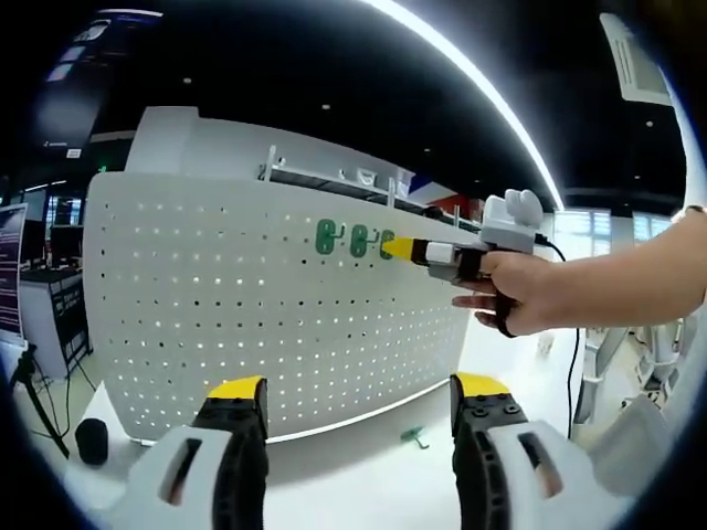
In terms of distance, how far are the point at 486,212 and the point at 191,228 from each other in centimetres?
32.4

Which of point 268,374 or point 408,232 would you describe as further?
point 408,232

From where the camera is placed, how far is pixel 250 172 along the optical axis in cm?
237.2

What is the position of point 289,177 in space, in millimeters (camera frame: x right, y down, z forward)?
(-697, -968, 2248)

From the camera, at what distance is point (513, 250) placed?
0.21 metres

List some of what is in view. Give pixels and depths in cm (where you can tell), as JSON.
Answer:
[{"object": "spare hook", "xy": [413, 436], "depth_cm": 32.0}, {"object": "table", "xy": [354, 480]}]

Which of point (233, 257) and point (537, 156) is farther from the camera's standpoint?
point (537, 156)

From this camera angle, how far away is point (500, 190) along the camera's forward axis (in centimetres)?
399.4

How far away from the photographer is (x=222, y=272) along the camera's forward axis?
8.94 inches

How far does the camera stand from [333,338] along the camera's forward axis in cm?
31.6

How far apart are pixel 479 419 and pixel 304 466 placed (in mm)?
306

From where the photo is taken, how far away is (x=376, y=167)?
3.35 m

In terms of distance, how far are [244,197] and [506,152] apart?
387.5cm

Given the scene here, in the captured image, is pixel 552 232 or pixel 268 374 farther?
pixel 552 232

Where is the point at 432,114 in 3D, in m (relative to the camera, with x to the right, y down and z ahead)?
(0.913, -1.869, 2.254)

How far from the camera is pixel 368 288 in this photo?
0.34 metres

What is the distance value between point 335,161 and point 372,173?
1.904 feet

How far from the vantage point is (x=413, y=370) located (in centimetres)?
42.8
